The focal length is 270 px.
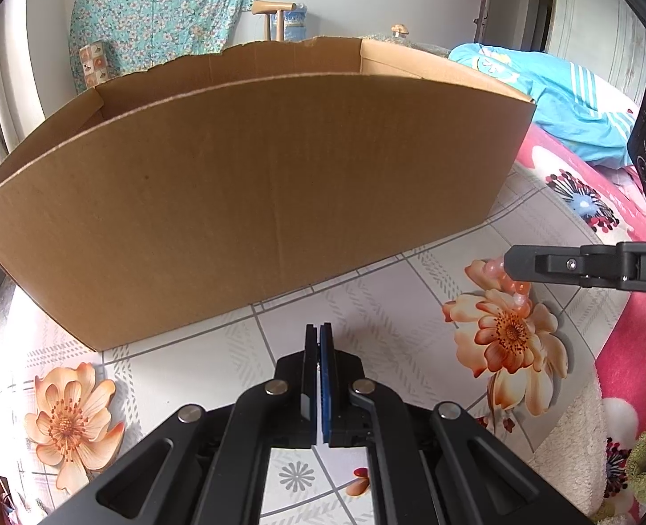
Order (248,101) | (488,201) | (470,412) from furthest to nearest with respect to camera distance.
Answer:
(488,201) > (470,412) > (248,101)

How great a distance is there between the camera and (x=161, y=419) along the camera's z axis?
0.362ft

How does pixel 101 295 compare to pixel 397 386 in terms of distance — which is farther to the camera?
pixel 397 386

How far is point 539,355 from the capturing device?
0.455 feet

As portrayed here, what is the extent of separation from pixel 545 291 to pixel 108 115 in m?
0.443

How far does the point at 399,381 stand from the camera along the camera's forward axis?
5.29 inches

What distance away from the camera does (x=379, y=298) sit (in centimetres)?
16.8

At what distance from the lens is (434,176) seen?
13.8 centimetres

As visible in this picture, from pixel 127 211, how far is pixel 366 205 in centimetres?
10.8

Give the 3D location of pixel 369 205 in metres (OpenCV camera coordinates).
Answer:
(0.024, -0.029, 0.135)

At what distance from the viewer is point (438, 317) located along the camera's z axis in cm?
16.0

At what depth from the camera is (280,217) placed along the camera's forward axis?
116mm

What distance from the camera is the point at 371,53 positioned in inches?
9.67

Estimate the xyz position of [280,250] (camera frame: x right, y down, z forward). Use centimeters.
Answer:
(-2.1, -0.6, 13.2)

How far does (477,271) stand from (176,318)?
0.686ft

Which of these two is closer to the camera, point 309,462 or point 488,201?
point 309,462

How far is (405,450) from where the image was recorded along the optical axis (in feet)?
0.177

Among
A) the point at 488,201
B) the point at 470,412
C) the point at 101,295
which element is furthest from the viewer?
the point at 488,201

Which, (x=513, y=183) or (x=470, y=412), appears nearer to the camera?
(x=470, y=412)

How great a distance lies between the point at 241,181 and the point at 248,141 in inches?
0.64

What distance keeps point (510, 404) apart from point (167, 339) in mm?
213

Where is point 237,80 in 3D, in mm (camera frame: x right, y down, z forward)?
(-90, -198, 237)
